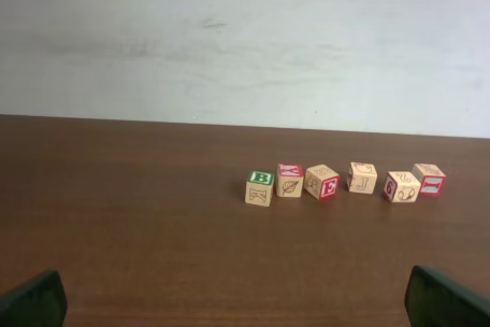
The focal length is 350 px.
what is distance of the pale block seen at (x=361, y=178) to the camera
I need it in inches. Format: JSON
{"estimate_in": 17.5}
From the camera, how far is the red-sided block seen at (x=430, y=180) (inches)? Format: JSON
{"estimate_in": 17.7}
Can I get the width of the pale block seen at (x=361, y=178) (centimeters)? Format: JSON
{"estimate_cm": 3.5}
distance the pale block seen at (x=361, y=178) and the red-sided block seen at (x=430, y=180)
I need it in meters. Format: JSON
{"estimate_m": 0.091}
